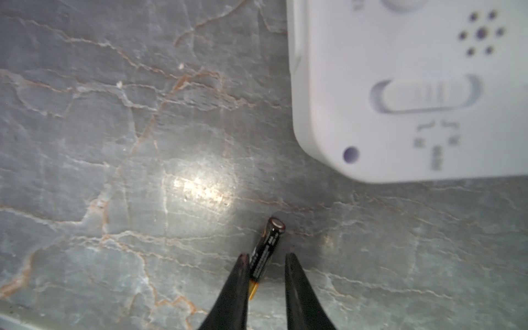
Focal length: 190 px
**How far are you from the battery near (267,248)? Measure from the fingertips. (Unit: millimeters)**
8 mm in a straight line.

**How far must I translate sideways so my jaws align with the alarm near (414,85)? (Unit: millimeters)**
It comes to 37 mm right.

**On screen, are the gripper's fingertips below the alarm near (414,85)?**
Yes.

